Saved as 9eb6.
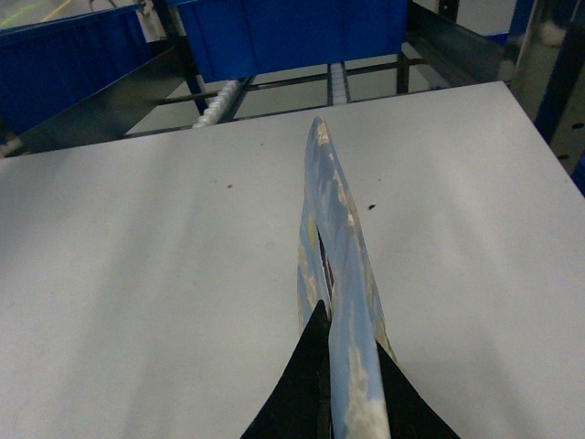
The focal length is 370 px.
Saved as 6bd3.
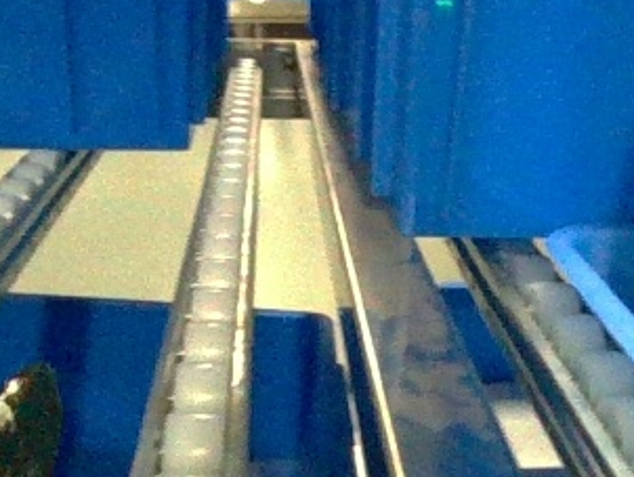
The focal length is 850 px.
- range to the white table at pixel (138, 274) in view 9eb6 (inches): 11
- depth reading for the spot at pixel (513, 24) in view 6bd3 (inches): 16
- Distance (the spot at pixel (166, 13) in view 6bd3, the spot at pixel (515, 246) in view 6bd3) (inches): 13
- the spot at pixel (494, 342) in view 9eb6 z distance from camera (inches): 8
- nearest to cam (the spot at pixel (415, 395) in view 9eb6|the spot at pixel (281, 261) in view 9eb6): spot at pixel (415, 395) in view 9eb6
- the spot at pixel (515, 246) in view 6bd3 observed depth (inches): 18
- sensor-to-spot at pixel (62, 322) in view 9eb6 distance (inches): 11
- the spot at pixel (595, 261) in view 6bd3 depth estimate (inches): 17
